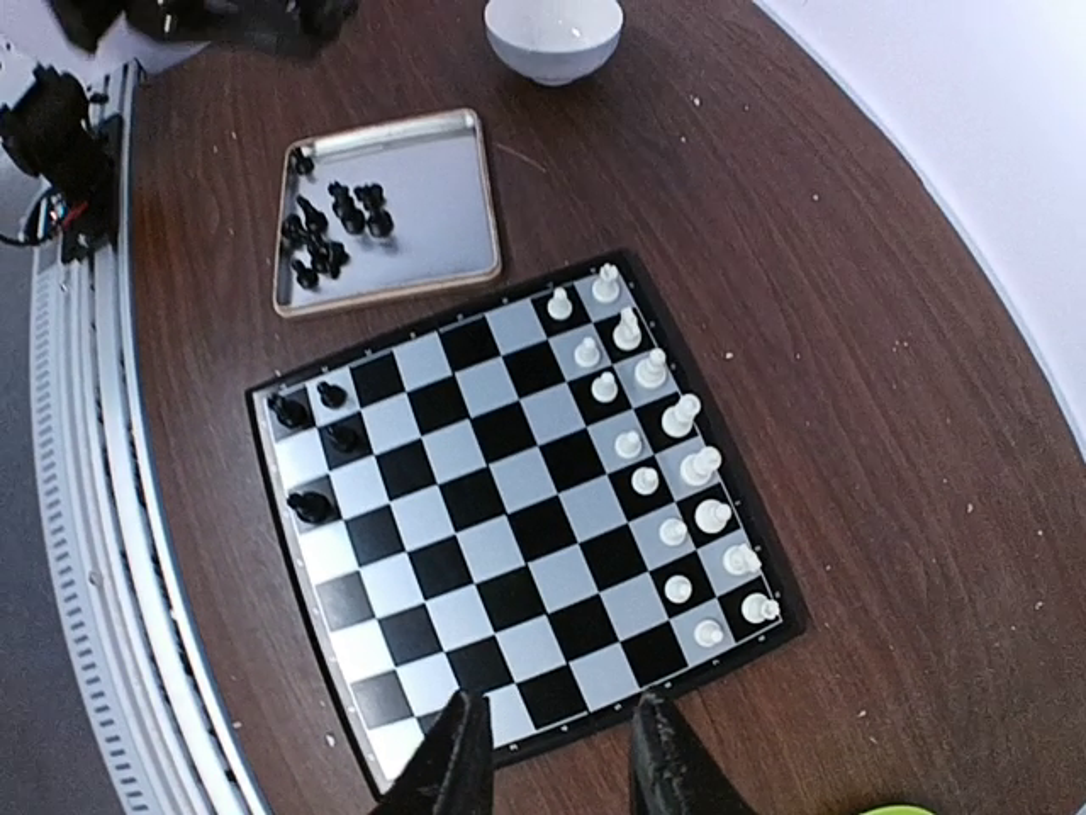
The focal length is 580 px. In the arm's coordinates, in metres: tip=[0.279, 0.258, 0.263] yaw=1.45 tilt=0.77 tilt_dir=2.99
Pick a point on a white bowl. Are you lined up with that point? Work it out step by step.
White bowl: pixel (555, 58)
Going straight down, the gripper lands at: (553, 641)
Offset right in the image ≈ 0.009 m
Offset up in the image ≈ 0.413 m
Image right, in the arm's axes = (cos(yaw), sin(yaw)) = (cos(1.45), sin(1.45)) = (0.121, 0.993)
Image up, in the arm's axes = (-sin(yaw), cos(yaw)) = (-0.993, 0.121)
Move = offset right × image right + offset up × image up = 0.009 × (0.121, 0.993) + 0.413 × (-0.993, 0.121) = (-0.409, 0.059) m
Goal = tip + move = (0.279, 0.258) + (-0.409, 0.059) = (-0.130, 0.317) m
Length of the move = √((-0.409)² + 0.059²) = 0.413 m
Lined up (within 0.02 m)? 0.413 ≥ 0.02, so no
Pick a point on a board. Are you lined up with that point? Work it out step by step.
Board: pixel (487, 556)
Going straight down, the gripper lands at: (553, 641)
Offset right in the image ≈ -0.037 m
Offset up in the image ≈ 0.050 m
Image right, in the arm's axes = (cos(yaw), sin(yaw)) = (cos(1.45), sin(1.45)) = (0.121, 0.993)
Image up, in the arm's axes = (-sin(yaw), cos(yaw)) = (-0.993, 0.121)
Move = offset right × image right + offset up × image up = -0.037 × (0.121, 0.993) + 0.050 × (-0.993, 0.121) = (-0.054, -0.031) m
Goal = tip + move = (0.279, 0.258) + (-0.054, -0.031) = (0.225, 0.227) m
Length of the move = √((-0.054)² + (-0.031)²) = 0.062 m
Lined up (within 0.02 m)? 0.062 ≥ 0.02, so no
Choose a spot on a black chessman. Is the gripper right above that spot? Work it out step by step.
Black chessman: pixel (292, 415)
Going straight down, the gripper lands at: (553, 641)
Offset right in the image ≈ -0.164 m
Offset up in the image ≈ 0.134 m
Image right, in the arm's axes = (cos(yaw), sin(yaw)) = (cos(1.45), sin(1.45)) = (0.121, 0.993)
Image up, in the arm's axes = (-sin(yaw), cos(yaw)) = (-0.993, 0.121)
Move = offset right × image right + offset up × image up = -0.164 × (0.121, 0.993) + 0.134 × (-0.993, 0.121) = (-0.153, -0.147) m
Goal = tip + move = (0.279, 0.258) + (-0.153, -0.147) = (0.126, 0.111) m
Length of the move = √((-0.153)² + (-0.147)²) = 0.212 m
Lined up (within 0.02 m)? 0.212 ≥ 0.02, so no
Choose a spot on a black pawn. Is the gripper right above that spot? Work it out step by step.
Black pawn: pixel (311, 508)
Going straight down, the gripper lands at: (553, 641)
Offset right in the image ≈ -0.144 m
Offset up in the image ≈ 0.074 m
Image right, in the arm's axes = (cos(yaw), sin(yaw)) = (cos(1.45), sin(1.45)) = (0.121, 0.993)
Image up, in the arm's axes = (-sin(yaw), cos(yaw)) = (-0.993, 0.121)
Move = offset right × image right + offset up × image up = -0.144 × (0.121, 0.993) + 0.074 × (-0.993, 0.121) = (-0.091, -0.134) m
Goal = tip + move = (0.279, 0.258) + (-0.091, -0.134) = (0.188, 0.124) m
Length of the move = √((-0.091)² + (-0.134)²) = 0.162 m
Lined up (within 0.02 m)? 0.162 ≥ 0.02, so no
